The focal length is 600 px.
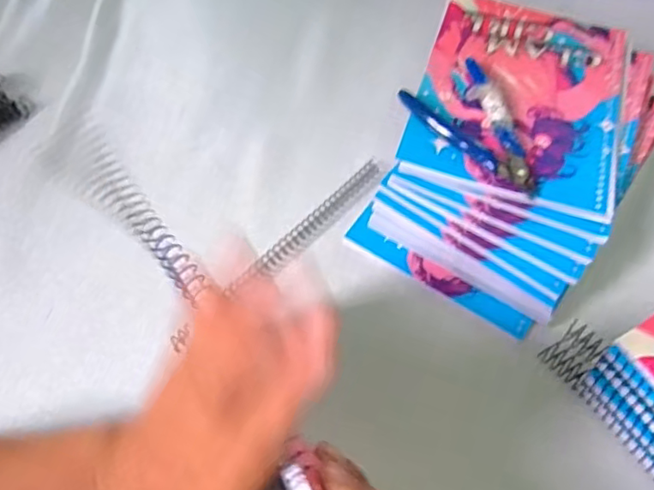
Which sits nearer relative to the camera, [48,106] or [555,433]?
[555,433]

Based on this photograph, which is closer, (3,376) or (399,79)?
(3,376)

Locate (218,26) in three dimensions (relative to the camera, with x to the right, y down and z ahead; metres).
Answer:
(-0.101, -0.203, 0.561)

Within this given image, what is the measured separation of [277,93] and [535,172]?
23.1 centimetres

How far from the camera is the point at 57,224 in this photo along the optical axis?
451 millimetres

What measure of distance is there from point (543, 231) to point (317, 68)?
0.25m

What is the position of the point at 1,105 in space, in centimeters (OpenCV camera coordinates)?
(-27.0, -11.5, 49.9)

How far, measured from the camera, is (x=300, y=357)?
0.20 m

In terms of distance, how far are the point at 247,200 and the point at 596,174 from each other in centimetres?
25.4

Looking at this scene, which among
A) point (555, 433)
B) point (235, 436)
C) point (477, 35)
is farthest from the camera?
point (477, 35)

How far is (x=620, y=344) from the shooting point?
1.178 ft

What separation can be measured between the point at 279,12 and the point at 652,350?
1.417 ft

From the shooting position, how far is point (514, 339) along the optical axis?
1.341 feet

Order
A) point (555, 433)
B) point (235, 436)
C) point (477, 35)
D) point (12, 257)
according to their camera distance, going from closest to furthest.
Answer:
point (235, 436), point (555, 433), point (12, 257), point (477, 35)

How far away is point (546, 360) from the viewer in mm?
397

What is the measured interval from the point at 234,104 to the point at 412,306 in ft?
0.77

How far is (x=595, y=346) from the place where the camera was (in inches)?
14.60

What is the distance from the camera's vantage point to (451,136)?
43.0 cm

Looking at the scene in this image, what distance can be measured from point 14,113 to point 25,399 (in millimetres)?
250

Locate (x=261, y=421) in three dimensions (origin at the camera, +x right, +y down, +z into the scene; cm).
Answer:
(-2.3, 6.3, 20.9)

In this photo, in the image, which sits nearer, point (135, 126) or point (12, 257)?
point (12, 257)

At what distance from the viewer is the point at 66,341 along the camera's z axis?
15.86 inches

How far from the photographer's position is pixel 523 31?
1.610 ft
